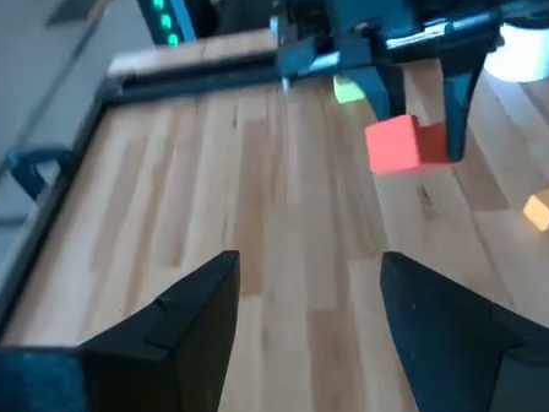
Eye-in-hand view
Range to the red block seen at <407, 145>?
About 225 mm from the camera.
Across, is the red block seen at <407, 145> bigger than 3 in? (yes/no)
No
